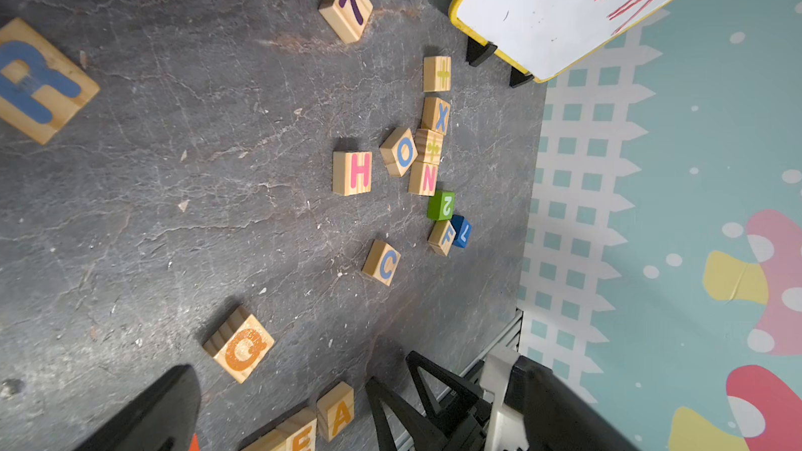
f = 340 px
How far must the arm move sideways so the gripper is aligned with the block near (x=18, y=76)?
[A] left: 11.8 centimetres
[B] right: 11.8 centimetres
[A] left: 11.8 centimetres
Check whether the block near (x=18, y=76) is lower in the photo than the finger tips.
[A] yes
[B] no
[B] no
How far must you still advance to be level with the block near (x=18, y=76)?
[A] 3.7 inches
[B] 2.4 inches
[B] 2.4 inches
